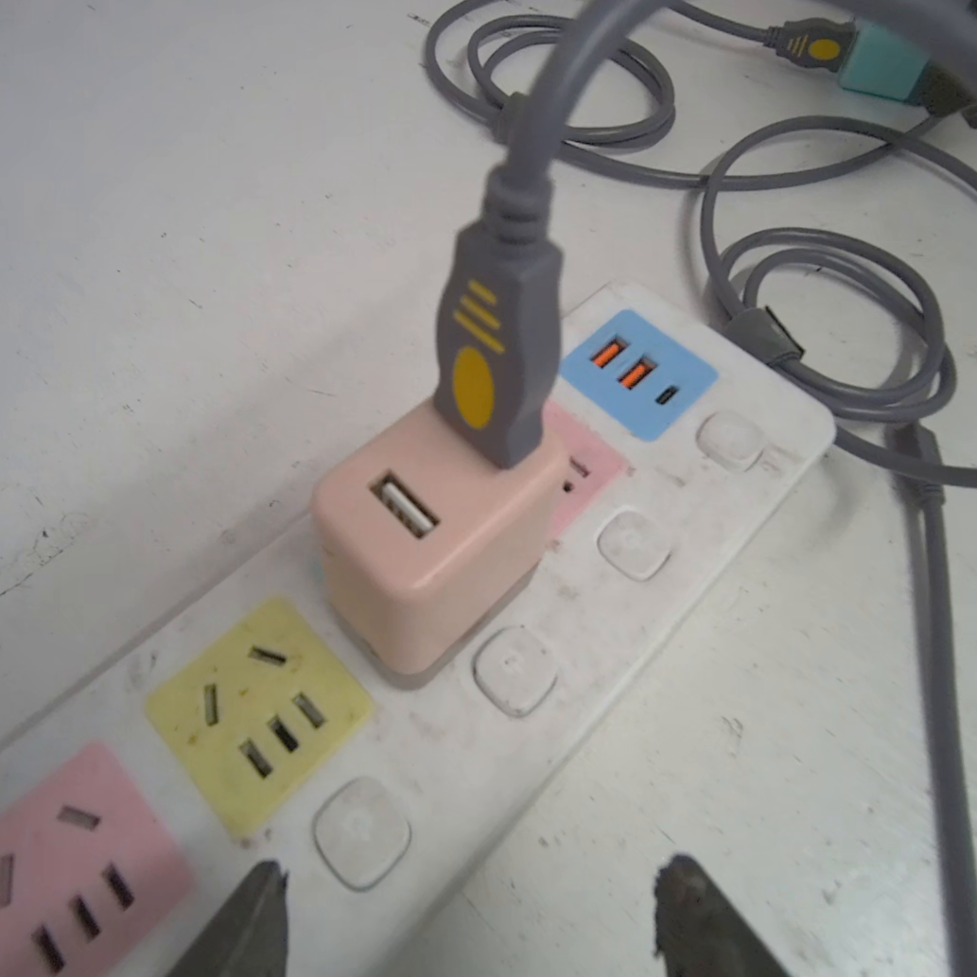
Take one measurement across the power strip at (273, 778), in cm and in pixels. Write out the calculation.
Physical span ≈ 7.2 cm
Edges: (159, 631), (402, 945)
Span in the image = √((402 - 159)² + (945 - 631)²) = 397 px
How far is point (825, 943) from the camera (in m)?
0.141
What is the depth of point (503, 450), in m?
0.102
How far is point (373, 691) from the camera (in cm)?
12.4
